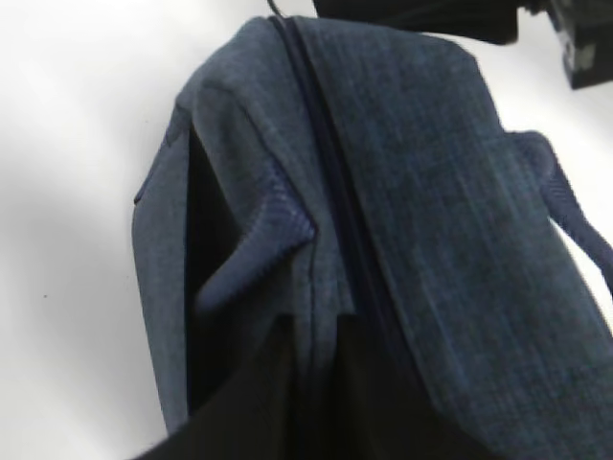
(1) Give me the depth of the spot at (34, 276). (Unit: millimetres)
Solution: 271 mm.
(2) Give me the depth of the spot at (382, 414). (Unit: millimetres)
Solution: 75 mm.
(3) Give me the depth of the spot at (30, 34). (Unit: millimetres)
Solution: 301 mm.
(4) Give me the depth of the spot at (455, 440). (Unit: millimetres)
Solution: 67 mm.
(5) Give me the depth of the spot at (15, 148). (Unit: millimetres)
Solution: 285 mm.
